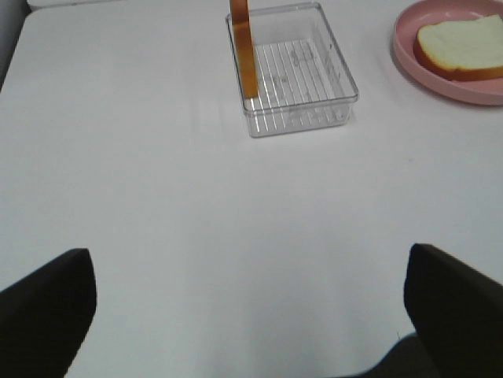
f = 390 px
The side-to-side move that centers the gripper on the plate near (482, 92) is 275 millimetres right.
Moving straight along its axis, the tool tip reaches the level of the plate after 351 millimetres.
